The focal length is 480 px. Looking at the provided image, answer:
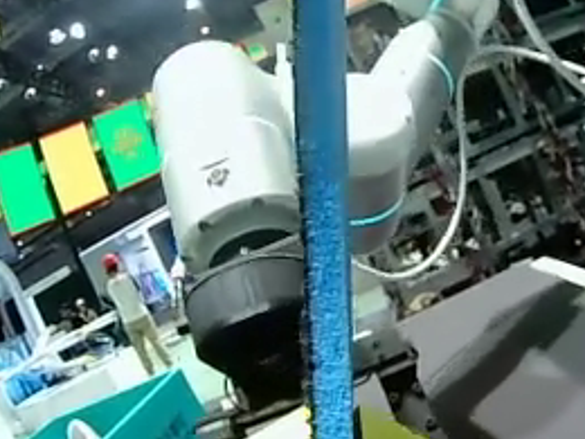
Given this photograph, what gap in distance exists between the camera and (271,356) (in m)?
0.23

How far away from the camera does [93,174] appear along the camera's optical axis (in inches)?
272.01

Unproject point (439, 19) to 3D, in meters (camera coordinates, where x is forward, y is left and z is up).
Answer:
(0.550, -0.181, 0.258)

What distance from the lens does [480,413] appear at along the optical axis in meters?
0.44

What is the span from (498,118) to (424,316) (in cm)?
173.6

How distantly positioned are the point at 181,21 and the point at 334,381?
24.633 feet

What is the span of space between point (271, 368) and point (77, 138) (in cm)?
758.7

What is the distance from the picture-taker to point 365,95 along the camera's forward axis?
384 millimetres

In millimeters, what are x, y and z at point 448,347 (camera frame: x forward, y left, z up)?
(658, -227, -190)

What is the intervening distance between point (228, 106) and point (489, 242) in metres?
2.19

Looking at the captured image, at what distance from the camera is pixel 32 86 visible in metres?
6.31

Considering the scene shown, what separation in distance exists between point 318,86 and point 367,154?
310 mm

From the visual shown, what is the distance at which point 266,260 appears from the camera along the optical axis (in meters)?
0.22

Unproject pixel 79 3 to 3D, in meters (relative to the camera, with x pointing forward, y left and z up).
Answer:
(5.370, 2.872, 2.805)

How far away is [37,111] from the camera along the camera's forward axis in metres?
6.74

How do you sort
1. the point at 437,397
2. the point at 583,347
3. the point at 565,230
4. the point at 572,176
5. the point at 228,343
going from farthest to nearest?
the point at 565,230 > the point at 572,176 > the point at 437,397 > the point at 583,347 > the point at 228,343

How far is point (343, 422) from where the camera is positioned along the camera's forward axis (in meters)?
0.07

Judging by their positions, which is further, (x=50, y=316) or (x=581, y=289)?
(x=50, y=316)

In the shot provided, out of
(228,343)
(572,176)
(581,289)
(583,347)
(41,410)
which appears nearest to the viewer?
(228,343)

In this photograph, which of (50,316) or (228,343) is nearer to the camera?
(228,343)

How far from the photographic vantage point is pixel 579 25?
2024 millimetres

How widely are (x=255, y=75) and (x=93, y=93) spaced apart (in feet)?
24.37
